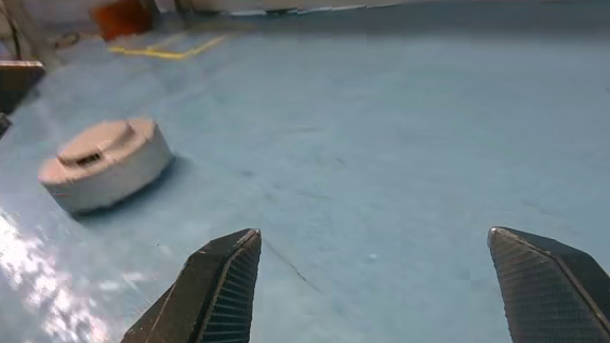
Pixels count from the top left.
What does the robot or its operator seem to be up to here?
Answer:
Probably getting ready to pick up a part
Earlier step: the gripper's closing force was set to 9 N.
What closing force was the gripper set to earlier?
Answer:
9 N
Estimate the camera's range to the motor housing seen at (105, 162). A rough figure will do.
Answer:
Approx. 32 cm.
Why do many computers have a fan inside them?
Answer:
The fan moves air to carry heat away from parts such as the processor.
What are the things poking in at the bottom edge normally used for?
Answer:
They are used to grasp and hold objects.
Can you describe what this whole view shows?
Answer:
A mostly bare blue-green surface fills the view, with a pale, round, squat part resting on it at the left. Two dark, ridged gripper fingers reach in from the bottom. Yellow lines and a blurry orange-brown object are visible in the background at the upper left.
For a two-finger grasp, how wide is the motor housing seen at (105, 162)? A rough figure will do.
Answer:
Approx. 9 cm.
